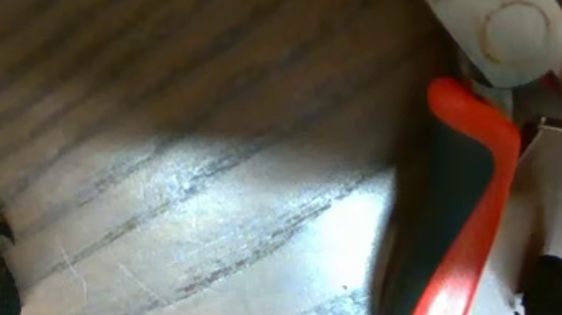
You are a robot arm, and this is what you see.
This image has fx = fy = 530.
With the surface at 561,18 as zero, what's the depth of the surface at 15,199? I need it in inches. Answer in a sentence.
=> Taking the surface at 561,18 as the reference, the surface at 15,199 is farther away by 0.9 inches.
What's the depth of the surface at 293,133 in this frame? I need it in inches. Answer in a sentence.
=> The surface at 293,133 is at a depth of 3.3 inches.
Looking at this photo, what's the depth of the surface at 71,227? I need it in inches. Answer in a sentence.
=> The surface at 71,227 is at a depth of 3.6 inches.
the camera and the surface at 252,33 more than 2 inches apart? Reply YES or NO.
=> YES
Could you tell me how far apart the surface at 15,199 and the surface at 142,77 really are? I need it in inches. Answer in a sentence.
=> The distance of the surface at 15,199 from the surface at 142,77 is about 1.3 inches.
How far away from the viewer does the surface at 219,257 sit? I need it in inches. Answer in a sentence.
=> Relative to the camera, the surface at 219,257 sits at a depth of 3.8 inches.
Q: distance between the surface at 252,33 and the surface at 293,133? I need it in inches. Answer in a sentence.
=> A straight line from the surface at 252,33 to the surface at 293,133 would be 0.7 inches long.
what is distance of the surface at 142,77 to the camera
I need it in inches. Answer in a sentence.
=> The range from the camera to the surface at 142,77 is 3.1 inches.
